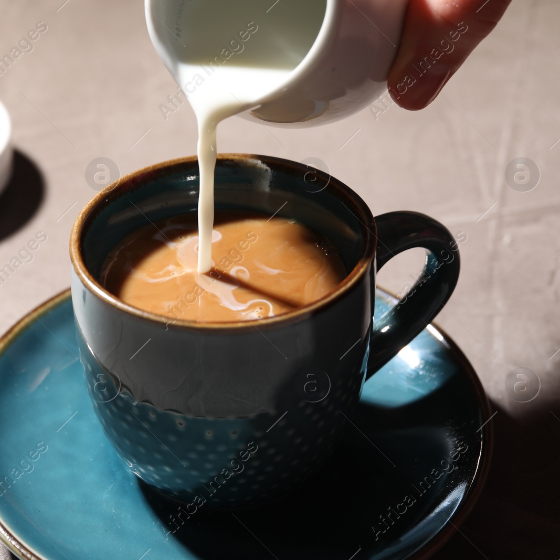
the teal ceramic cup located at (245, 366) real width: 0.090 m
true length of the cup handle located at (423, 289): 0.048 m
